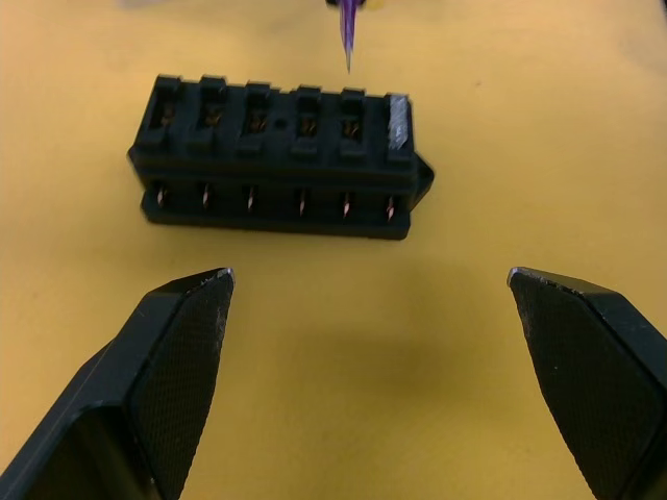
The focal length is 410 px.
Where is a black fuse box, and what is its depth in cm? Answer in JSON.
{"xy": [251, 156], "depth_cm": 12.7}
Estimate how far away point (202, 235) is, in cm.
14.4
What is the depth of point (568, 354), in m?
0.077
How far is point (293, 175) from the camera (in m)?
0.129
